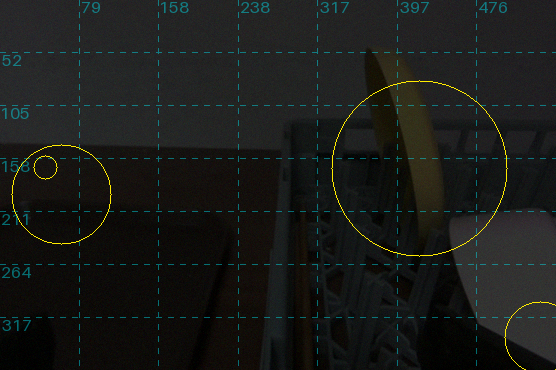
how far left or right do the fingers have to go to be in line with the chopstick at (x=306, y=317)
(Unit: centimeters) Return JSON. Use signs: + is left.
{"left_cm": -5.7}
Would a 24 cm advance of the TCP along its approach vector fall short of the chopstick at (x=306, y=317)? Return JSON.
{"estimate": false}
